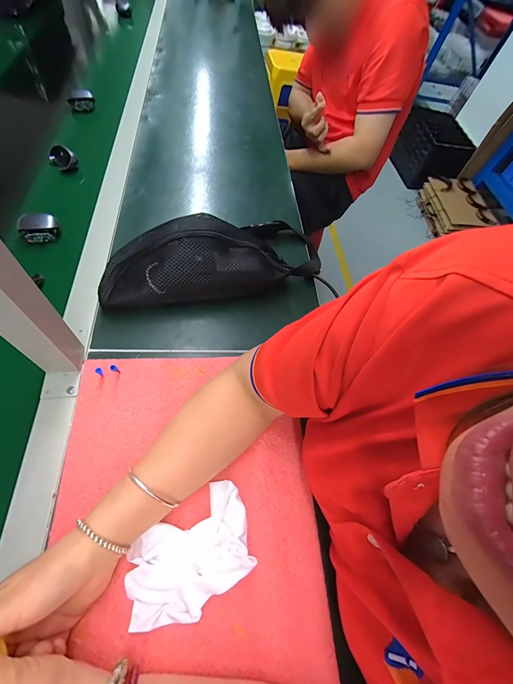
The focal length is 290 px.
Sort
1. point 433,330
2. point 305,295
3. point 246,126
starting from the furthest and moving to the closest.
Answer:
point 246,126
point 305,295
point 433,330

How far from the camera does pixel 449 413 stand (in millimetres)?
154

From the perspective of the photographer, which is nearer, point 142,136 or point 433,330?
point 433,330

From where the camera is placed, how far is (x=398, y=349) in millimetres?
167

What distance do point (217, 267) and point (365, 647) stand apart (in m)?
0.421

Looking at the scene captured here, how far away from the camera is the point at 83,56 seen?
50.41 inches

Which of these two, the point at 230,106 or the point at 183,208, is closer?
the point at 183,208

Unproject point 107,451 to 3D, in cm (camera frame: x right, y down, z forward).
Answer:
(-16.9, 12.4, 32.2)

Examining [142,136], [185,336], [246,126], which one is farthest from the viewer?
[246,126]

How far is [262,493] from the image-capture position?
32.8 cm

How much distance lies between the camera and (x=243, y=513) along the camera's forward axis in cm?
30.8

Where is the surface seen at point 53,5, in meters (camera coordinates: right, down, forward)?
(-0.666, -1.105, 0.936)

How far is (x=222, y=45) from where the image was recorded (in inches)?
43.10

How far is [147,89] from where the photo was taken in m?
0.690

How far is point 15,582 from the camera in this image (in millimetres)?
208

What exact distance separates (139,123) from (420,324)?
756 mm

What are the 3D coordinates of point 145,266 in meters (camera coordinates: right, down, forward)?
(-0.159, -0.108, 0.407)

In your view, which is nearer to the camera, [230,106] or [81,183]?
[81,183]

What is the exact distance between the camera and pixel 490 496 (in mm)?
72

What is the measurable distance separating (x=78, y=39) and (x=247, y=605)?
201.0 cm

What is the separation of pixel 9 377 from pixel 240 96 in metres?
0.859

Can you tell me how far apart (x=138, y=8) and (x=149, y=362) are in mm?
2663

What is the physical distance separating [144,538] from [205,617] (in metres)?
0.091
